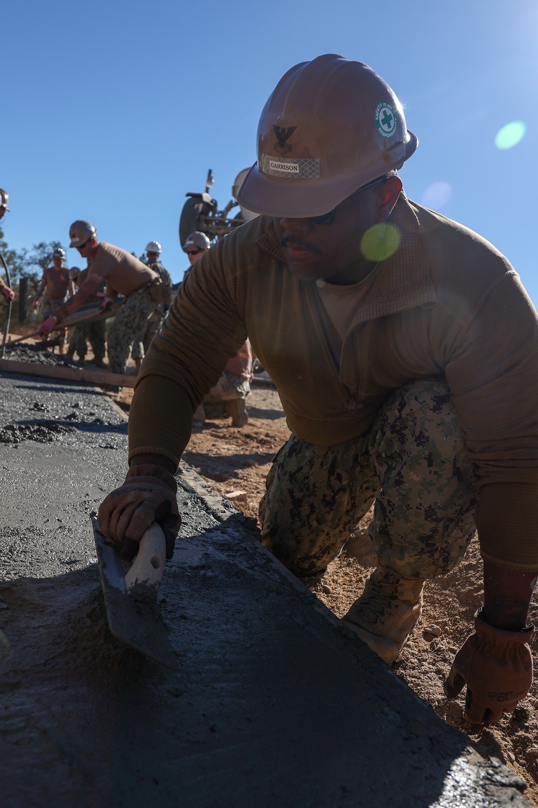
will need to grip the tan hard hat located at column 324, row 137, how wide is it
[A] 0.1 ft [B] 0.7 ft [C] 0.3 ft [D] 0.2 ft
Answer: [B] 0.7 ft
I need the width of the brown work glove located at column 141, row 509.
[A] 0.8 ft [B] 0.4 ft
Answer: [B] 0.4 ft
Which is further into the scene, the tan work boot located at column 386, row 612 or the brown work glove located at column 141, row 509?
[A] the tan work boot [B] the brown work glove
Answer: [A] the tan work boot
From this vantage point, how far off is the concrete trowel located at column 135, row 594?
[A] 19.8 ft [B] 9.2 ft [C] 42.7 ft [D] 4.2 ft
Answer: [D] 4.2 ft
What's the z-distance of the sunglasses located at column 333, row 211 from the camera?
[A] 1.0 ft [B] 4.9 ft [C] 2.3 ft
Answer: [B] 4.9 ft
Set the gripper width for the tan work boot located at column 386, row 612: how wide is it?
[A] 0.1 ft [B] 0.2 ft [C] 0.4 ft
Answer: [C] 0.4 ft
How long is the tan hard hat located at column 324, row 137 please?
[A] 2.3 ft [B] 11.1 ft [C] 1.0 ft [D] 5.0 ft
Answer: [C] 1.0 ft
